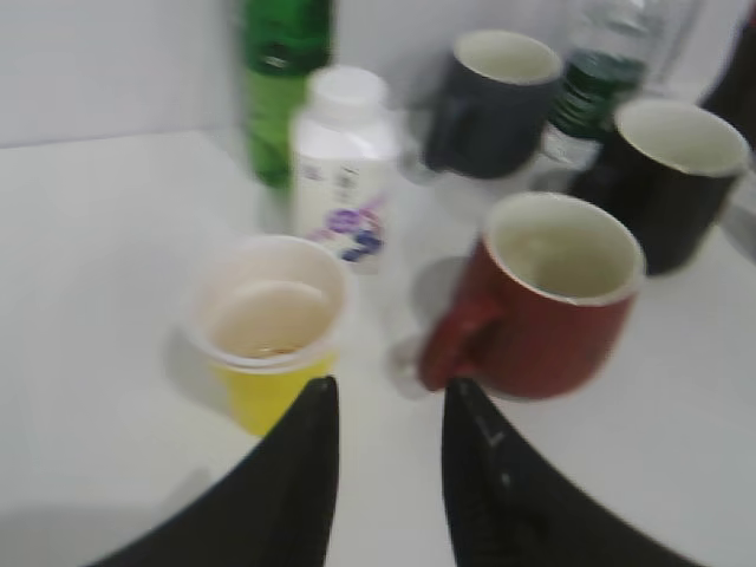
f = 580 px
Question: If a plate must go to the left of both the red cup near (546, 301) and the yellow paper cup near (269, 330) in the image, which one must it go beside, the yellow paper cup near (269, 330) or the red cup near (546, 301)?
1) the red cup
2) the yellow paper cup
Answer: 2

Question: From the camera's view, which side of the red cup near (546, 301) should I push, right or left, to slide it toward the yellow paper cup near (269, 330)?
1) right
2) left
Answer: 1

